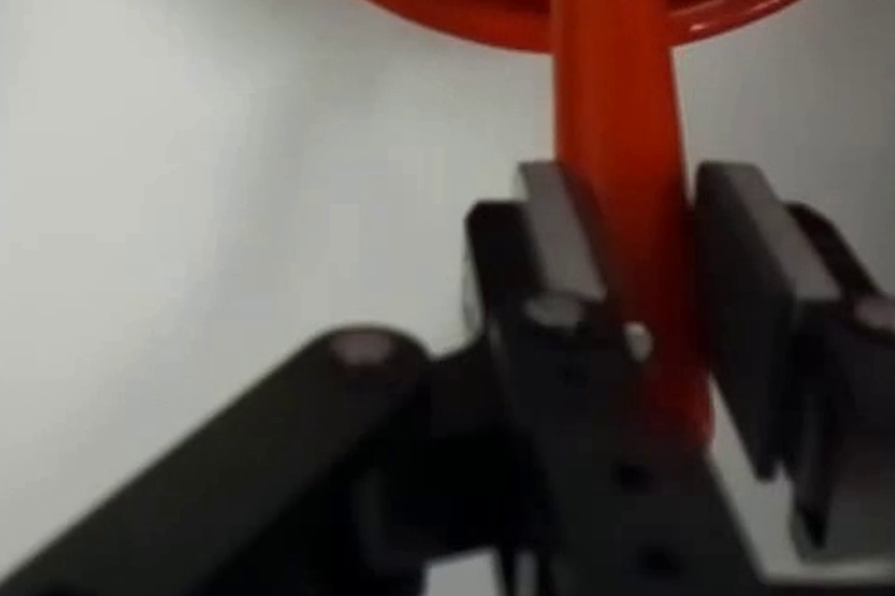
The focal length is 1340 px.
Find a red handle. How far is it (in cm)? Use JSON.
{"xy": [611, 22], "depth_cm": 17.5}
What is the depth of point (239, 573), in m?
0.096
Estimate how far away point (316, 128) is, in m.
0.307
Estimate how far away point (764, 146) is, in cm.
30.2
